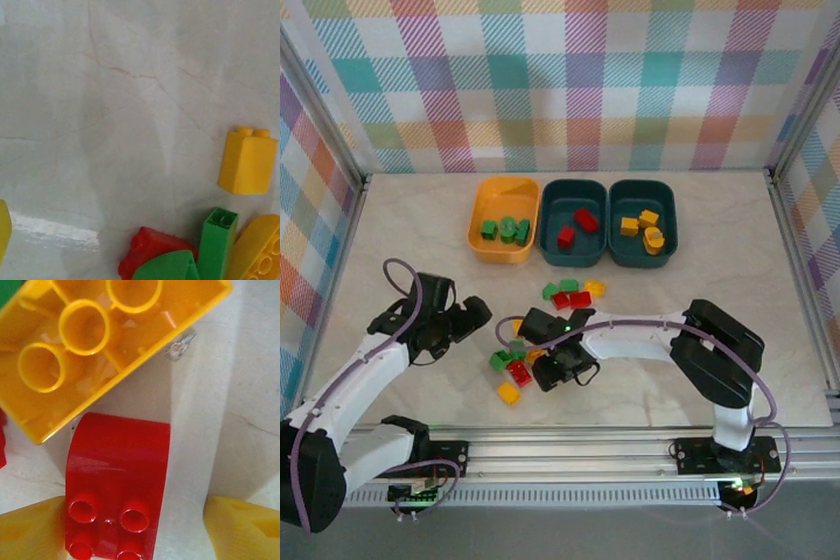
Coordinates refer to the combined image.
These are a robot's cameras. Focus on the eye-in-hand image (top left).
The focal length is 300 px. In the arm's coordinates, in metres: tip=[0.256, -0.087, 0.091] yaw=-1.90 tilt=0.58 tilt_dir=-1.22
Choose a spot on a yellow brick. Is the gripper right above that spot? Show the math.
Yellow brick: pixel (247, 160)
Going straight down, the gripper lands at: (84, 155)
Error right in the image ≈ 0.100 m
Error up in the image ≈ -0.012 m
Image right, in the arm's axes = (cos(yaw), sin(yaw)) = (cos(-1.90), sin(-1.90)) = (-0.323, -0.946)
Image up, in the arm's axes = (-sin(yaw), cos(yaw)) = (0.946, -0.323)
Move = error right · image right + error up · image up = 0.100 · (-0.323, -0.946) + (-0.012) · (0.946, -0.323) = (-0.044, -0.091) m
New position = tip + move = (0.256, -0.087) + (-0.044, -0.091) = (0.212, -0.178) m
Length of the move = √((-0.044)² + (-0.091)²) = 0.101 m
Lined up (within 0.02 m)? 0.101 ≥ 0.02, so no
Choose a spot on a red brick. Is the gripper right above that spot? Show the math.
Red brick: pixel (150, 253)
Going straight down, the gripper lands at: (84, 155)
Error right in the image ≈ 0.032 m
Error up in the image ≈ -0.057 m
Image right, in the arm's axes = (cos(yaw), sin(yaw)) = (cos(-1.90), sin(-1.90)) = (-0.323, -0.946)
Image up, in the arm's axes = (-sin(yaw), cos(yaw)) = (0.946, -0.323)
Move = error right · image right + error up · image up = 0.032 · (-0.323, -0.946) + (-0.057) · (0.946, -0.323) = (-0.064, -0.012) m
New position = tip + move = (0.256, -0.087) + (-0.064, -0.012) = (0.192, -0.099) m
Length of the move = √((-0.064)² + (-0.012)²) = 0.065 m
Lined up (within 0.02 m)? 0.065 ≥ 0.02, so no
